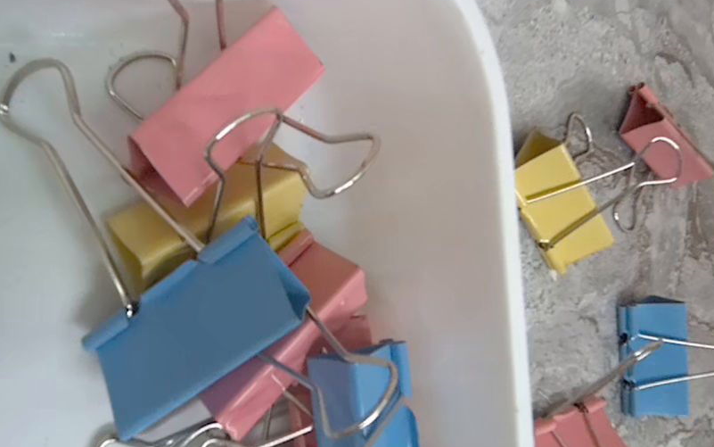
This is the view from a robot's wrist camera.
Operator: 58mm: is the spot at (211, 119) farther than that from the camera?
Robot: yes
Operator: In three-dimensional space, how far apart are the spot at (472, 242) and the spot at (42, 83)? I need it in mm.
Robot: approx. 107mm
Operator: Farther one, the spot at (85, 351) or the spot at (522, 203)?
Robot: the spot at (522, 203)
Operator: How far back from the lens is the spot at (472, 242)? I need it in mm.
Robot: approx. 145mm
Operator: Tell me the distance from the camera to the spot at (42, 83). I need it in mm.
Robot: approx. 135mm
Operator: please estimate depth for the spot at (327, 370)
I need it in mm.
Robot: approx. 153mm
